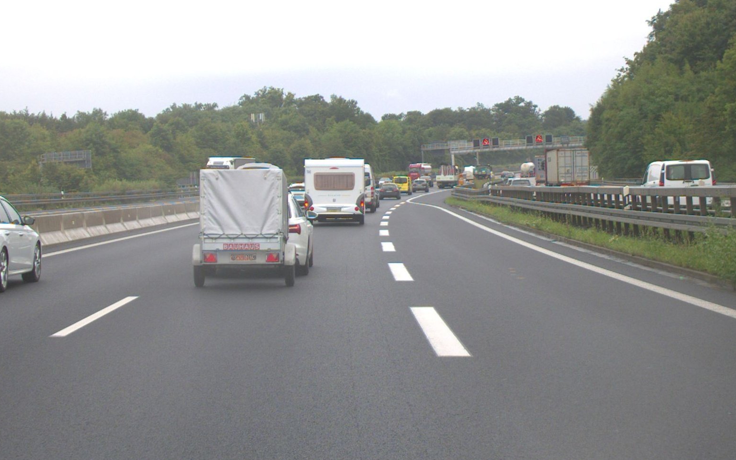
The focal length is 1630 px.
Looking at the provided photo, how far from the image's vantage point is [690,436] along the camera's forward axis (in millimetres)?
9992

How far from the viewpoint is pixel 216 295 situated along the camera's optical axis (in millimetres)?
22955

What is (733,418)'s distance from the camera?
10802 millimetres

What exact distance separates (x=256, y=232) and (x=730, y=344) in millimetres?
9520

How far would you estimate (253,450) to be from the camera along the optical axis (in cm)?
957

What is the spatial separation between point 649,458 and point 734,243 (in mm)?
16332

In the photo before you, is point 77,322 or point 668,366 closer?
point 668,366

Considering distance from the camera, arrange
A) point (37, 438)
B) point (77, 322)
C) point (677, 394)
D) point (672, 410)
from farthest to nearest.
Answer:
point (77, 322)
point (677, 394)
point (672, 410)
point (37, 438)

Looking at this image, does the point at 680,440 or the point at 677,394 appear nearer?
the point at 680,440

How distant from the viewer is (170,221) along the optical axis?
6262cm

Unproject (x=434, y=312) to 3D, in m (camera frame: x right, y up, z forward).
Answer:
(0.79, -1.00, 19.71)

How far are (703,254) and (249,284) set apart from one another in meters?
8.93

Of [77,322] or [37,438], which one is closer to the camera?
[37,438]

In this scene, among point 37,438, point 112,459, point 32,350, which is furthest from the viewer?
point 32,350

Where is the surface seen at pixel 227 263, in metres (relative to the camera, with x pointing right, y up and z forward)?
(-2.06, -0.48, 23.89)

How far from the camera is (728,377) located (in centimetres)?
1326

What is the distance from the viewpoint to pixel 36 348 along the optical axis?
15.3 meters

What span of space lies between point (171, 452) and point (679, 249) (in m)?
22.7

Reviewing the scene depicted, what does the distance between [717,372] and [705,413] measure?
2510 millimetres

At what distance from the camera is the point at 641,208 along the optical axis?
128 feet

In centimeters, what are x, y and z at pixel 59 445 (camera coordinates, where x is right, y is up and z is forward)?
(-183, -126, 960)

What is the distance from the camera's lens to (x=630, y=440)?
9.80 m

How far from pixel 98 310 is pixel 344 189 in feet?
136
